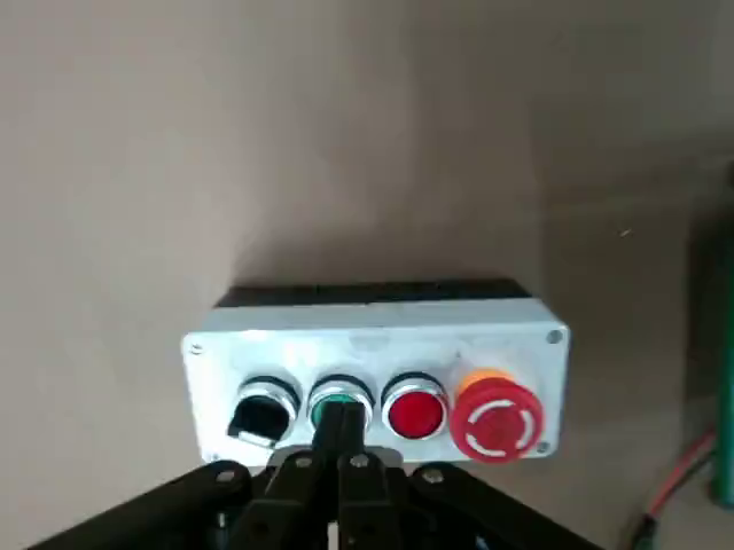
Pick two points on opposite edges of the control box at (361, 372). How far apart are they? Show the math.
Physical span ≈ 17.0 cm
Endpoints: (187, 375), (566, 370)
Span in the image = √((566 - 187)² + (375 - 370)²) = 379 px
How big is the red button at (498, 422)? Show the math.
Physical span ≈ 3.8 cm
Endpoints: (455, 406), (539, 437)
Span in the image = √((539 - 455)² + (437 - 406)²) = 90 px
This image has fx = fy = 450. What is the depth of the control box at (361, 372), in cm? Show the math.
Distance = focal length · physical span / span in the image = 450 · 17.0 / 379 = 20.2 cm
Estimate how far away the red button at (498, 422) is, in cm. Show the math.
Distance = focal length · physical span / span in the image = 450 · 3.8 / 90 = 19.0 cm
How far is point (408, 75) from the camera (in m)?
0.224
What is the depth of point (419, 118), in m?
0.230
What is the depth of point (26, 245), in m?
0.247
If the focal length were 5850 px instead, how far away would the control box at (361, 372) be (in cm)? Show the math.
Distance = focal length · physical span / span in the image = 5850 · 17.0 / 379 = 262.4 cm
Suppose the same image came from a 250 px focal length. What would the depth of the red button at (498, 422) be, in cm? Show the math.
Distance = focal length · physical span / span in the image = 250 · 3.8 / 90 = 10.6 cm
